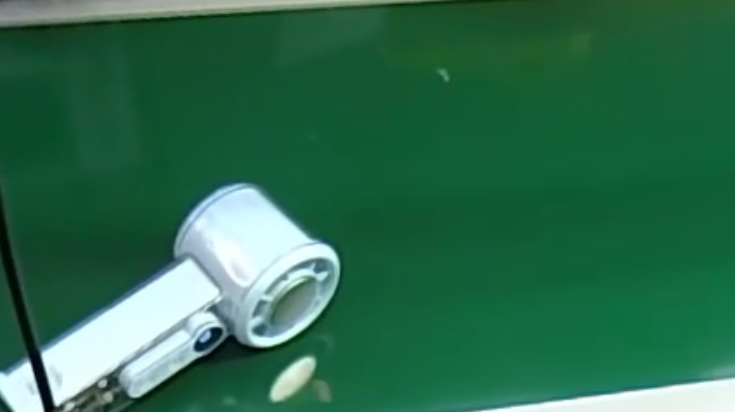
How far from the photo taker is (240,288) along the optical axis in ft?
1.514

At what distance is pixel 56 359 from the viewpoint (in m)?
0.449

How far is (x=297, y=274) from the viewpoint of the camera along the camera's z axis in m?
0.473

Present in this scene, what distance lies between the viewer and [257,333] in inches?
18.93

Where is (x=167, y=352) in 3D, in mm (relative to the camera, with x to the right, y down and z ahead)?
(-88, 64, 460)

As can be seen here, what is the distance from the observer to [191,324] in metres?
0.465

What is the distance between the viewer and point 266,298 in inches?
18.38

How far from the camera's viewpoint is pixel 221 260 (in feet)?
1.548

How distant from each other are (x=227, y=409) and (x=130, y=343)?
71 mm

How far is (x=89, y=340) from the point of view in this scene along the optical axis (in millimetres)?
457

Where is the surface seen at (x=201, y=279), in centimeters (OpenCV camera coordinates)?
(-7.6, 3.4, 47.9)

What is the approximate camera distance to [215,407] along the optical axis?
0.507 metres

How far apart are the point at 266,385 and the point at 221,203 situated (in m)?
0.095

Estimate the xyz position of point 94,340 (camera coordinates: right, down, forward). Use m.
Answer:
(-0.119, 0.059, 0.457)
